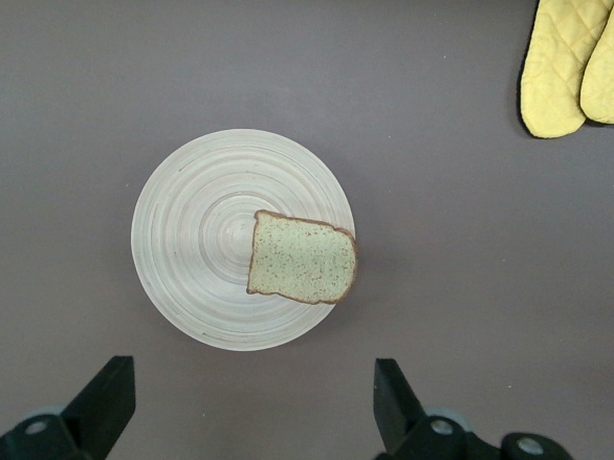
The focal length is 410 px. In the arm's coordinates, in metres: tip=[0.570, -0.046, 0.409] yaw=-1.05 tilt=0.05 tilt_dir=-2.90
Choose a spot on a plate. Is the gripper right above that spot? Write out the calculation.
Plate: at (193, 221)
Spot straight below the gripper: (278, 221)
Gap right in the image ~ -0.118 m
Gap up in the image ~ 0.000 m
Image right, in the arm's axes = (cos(yaw), sin(yaw)) = (cos(-1.05), sin(-1.05)) = (0.498, -0.867)
Image up, in the arm's axes = (-sin(yaw), cos(yaw)) = (0.867, 0.498)
Move = gap right * image right + gap up * image up = -0.118 * (0.498, -0.867) + 0.000 * (0.867, 0.498) = (-0.059, 0.102) m
Target = tip + move = (0.570, -0.046) + (-0.059, 0.102) = (0.511, 0.056) m
Distance to move = sqrt((-0.059)**2 + 0.102**2) = 0.118 m
Lined up (within 0.02 m)? 0.118 >= 0.02, so no
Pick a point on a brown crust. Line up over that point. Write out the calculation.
Brown crust: at (275, 214)
Spot straight below the gripper: (278, 221)
Gap right in the image ~ -0.004 m
Gap up in the image ~ 0.008 m
Image right, in the arm's axes = (cos(yaw), sin(yaw)) = (cos(-1.05), sin(-1.05)) = (0.498, -0.867)
Image up, in the arm's axes = (-sin(yaw), cos(yaw)) = (0.867, 0.498)
Move = gap right * image right + gap up * image up = -0.004 * (0.498, -0.867) + 0.008 * (0.867, 0.498) = (0.005, 0.007) m
Target = tip + move = (0.570, -0.046) + (0.005, 0.007) = (0.575, -0.039) m
Distance to move = sqrt(0.005**2 + 0.007**2) = 0.009 m
Already lined up (within 0.02 m)? 0.009 < 0.02, so yes
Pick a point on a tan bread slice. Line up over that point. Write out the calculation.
Tan bread slice: at (303, 260)
Spot straight below the gripper: (278, 221)
Gap right in the image ~ 0.032 m
Gap up in the image ~ -0.051 m
Image right, in the arm's axes = (cos(yaw), sin(yaw)) = (cos(-1.05), sin(-1.05)) = (0.498, -0.867)
Image up, in the arm's axes = (-sin(yaw), cos(yaw)) = (0.867, 0.498)
Move = gap right * image right + gap up * image up = 0.032 * (0.498, -0.867) + (-0.051) * (0.867, 0.498) = (-0.028, -0.053) m
Target = tip + move = (0.570, -0.046) + (-0.028, -0.053) = (0.542, -0.099) m
Distance to move = sqrt((-0.028)**2 + (-0.053)**2) = 0.060 m
Already lined up (within 0.02 m)? 0.060 >= 0.02, so no
